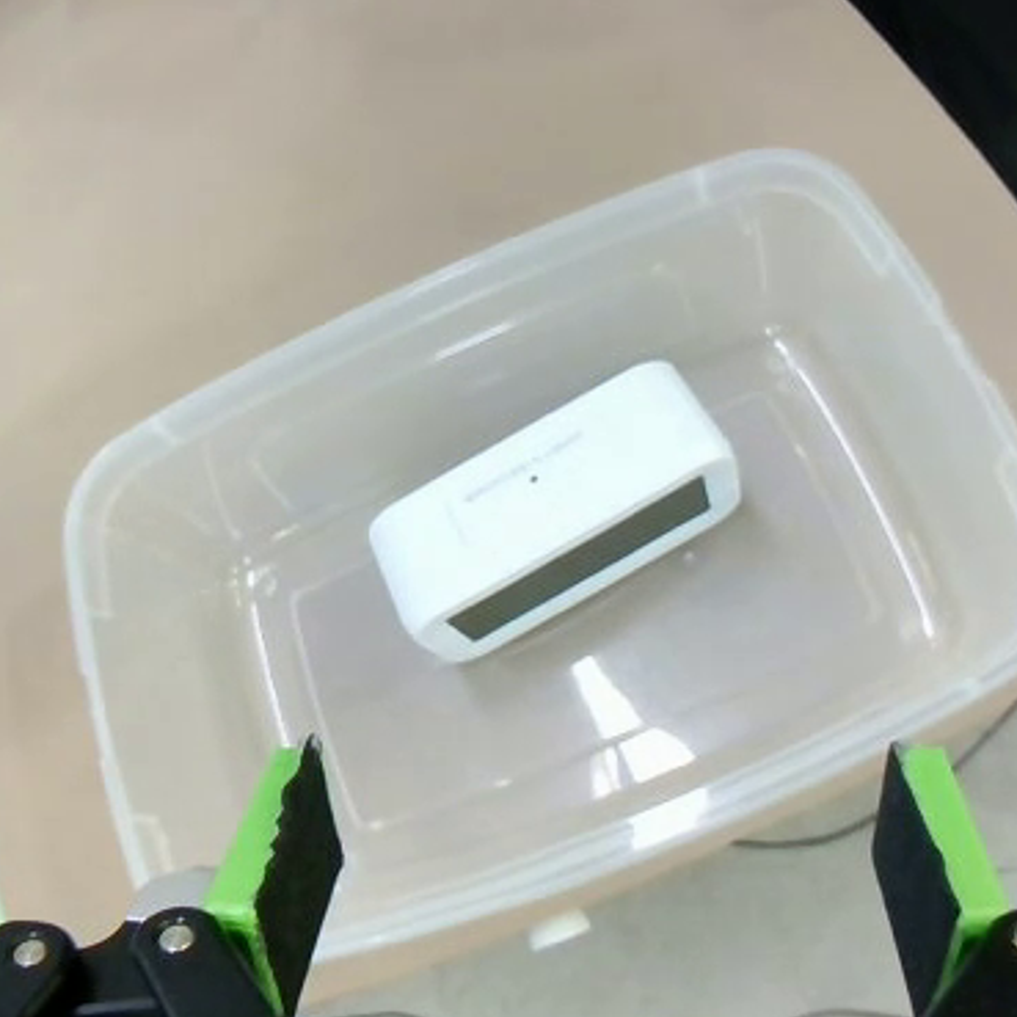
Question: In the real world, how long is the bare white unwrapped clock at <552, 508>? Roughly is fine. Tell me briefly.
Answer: The longest side of the bare white unwrapped clock at <552, 508> is approximately 0.13 m.

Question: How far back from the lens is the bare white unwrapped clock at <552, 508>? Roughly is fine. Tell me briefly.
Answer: The bare white unwrapped clock at <552, 508> appears at a camera distance of 0.35 m.

